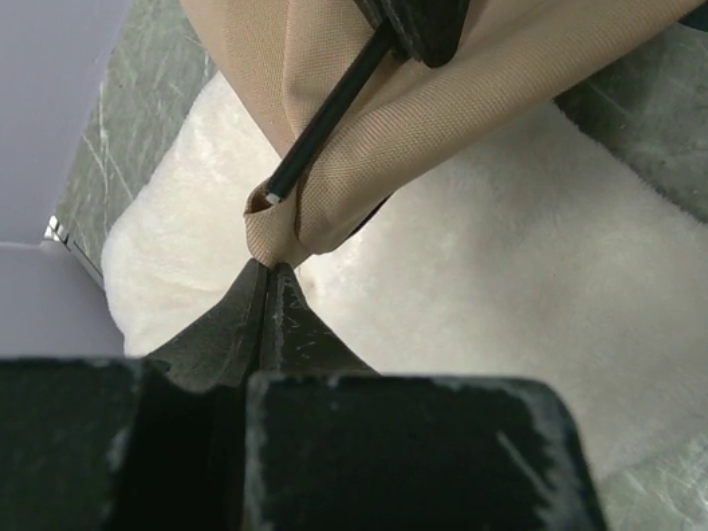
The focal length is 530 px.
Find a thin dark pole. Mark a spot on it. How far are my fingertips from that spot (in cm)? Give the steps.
Where the fingertips would meet: pixel (273, 275), depth: about 14.9 cm
Thin dark pole: pixel (330, 115), depth: about 13.4 cm
Forward = object depth - fingertip depth = 13.4 - 14.9 = -1.5 cm
Right of the fingertips: about 1.5 cm
Down from the fingertips: about -4.2 cm
Distance = sqrt(forward^2 + right^2 + down^2) = sqrt((-1.5)^2 + 1.5^2 + (-4.2)^2) = 4.7 cm
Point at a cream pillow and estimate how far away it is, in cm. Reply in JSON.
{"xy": [484, 251], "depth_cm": 22.7}
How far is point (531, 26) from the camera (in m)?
0.13
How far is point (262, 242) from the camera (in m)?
0.14
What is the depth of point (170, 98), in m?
0.54
